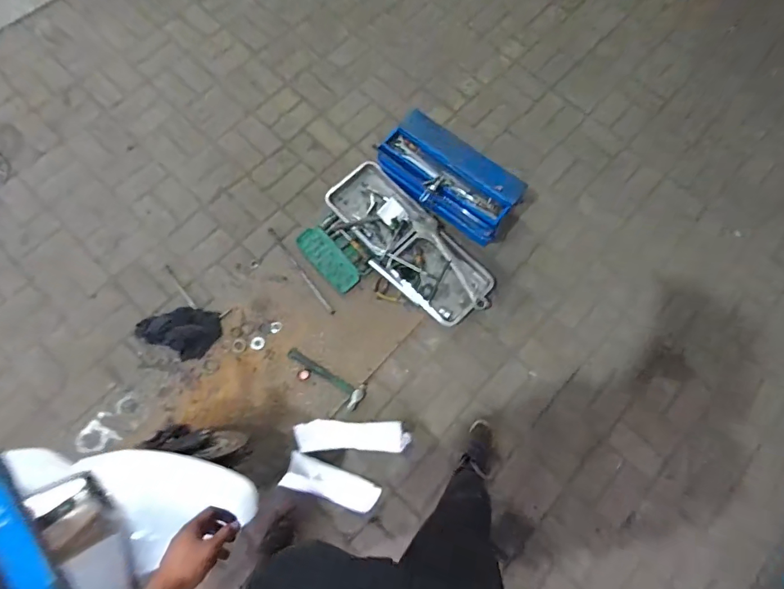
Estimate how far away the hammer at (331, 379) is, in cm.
147.6
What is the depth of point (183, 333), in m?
1.51
